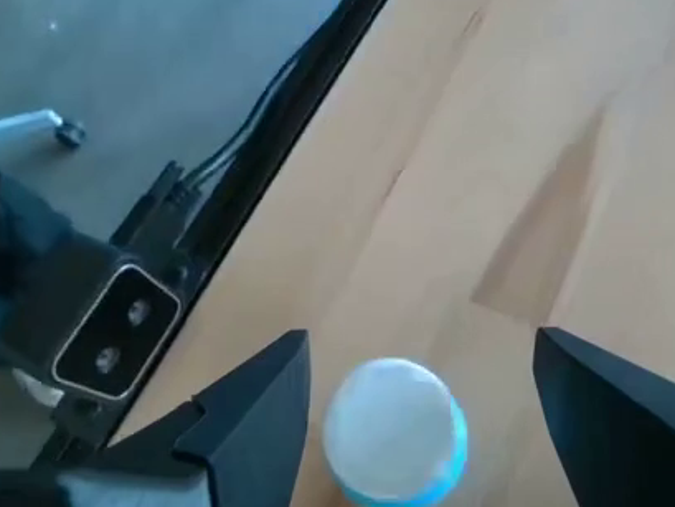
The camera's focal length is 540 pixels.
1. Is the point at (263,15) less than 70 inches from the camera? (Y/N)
Y
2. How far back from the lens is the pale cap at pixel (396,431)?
About 4 inches from the camera.
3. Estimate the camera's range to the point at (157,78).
It's roughly 55 inches from the lens.
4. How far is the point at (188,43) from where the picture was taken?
Depth: 56 inches.
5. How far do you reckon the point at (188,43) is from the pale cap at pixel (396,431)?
That's roughly 59 inches.
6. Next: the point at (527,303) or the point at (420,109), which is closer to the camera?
The point at (527,303) sits closer.
